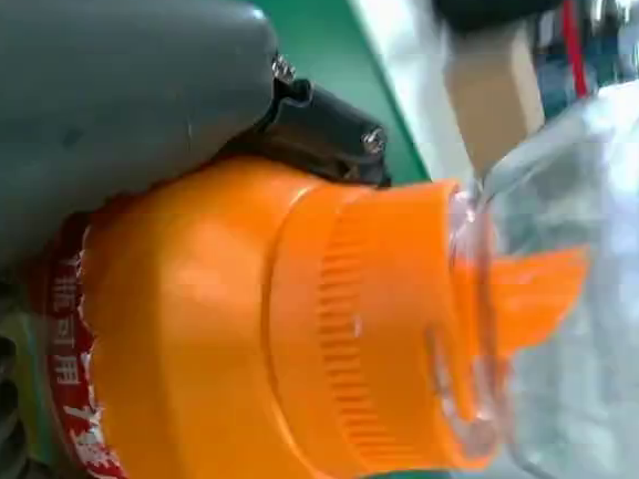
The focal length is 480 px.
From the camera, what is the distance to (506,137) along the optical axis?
858mm

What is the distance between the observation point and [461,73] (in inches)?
33.36

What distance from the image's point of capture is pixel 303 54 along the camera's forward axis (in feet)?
1.589

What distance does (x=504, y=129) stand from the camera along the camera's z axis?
85.5 cm

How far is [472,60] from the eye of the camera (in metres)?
0.843

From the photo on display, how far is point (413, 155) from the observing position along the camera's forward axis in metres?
0.657

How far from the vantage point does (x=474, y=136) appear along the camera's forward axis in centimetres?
86.1
